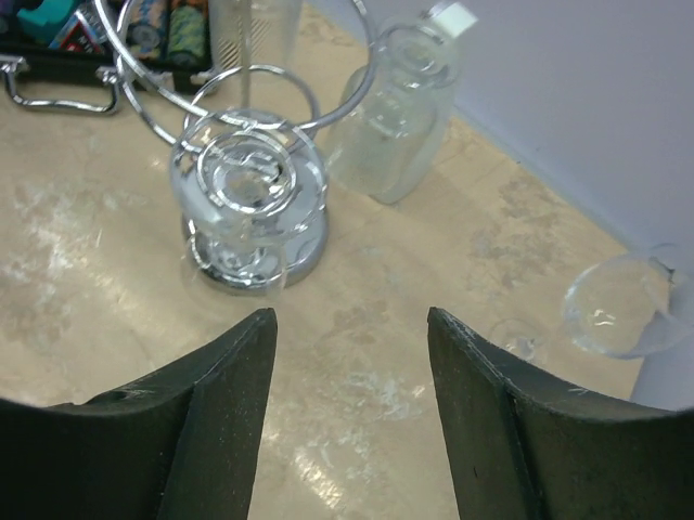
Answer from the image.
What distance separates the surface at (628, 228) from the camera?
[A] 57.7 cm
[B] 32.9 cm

[A] 57.7 cm

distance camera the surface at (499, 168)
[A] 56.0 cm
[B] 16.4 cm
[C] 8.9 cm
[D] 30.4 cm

[A] 56.0 cm

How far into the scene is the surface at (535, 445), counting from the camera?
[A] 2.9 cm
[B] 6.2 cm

[B] 6.2 cm

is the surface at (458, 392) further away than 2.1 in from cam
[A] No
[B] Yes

[B] Yes

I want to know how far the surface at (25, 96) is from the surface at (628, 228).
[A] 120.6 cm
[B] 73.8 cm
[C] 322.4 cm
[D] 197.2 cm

[B] 73.8 cm

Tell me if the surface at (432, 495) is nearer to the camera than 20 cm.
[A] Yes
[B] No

[B] No

